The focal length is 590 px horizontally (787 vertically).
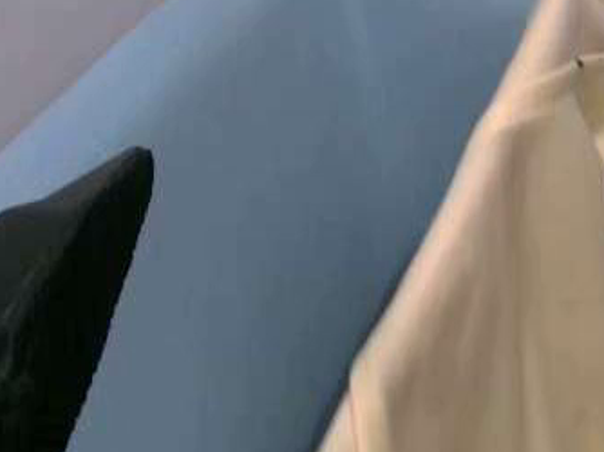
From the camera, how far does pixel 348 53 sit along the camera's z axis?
708 millimetres

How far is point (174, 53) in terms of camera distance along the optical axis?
58.4cm

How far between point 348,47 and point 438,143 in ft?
0.513

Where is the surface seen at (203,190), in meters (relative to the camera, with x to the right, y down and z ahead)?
(-0.097, -0.027, 0.584)

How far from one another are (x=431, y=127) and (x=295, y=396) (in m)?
0.307

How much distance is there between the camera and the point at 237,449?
24.88 inches

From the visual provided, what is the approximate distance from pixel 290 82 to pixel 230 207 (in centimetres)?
13.1

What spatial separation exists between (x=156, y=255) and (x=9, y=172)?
133 millimetres

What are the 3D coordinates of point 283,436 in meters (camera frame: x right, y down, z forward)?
(-0.021, 0.178, 0.677)

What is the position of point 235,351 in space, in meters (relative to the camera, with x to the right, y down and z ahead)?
(-0.068, 0.097, 0.622)

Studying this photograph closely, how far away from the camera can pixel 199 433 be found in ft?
1.952

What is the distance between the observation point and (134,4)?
64.4 centimetres

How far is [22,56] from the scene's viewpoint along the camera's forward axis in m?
0.556

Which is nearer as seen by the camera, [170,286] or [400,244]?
[170,286]

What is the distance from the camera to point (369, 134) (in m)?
0.749

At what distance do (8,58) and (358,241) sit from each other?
0.421 meters

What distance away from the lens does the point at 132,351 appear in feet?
1.769

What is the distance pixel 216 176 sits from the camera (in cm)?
59.3

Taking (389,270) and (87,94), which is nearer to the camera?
(87,94)

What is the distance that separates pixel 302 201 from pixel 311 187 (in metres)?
0.018
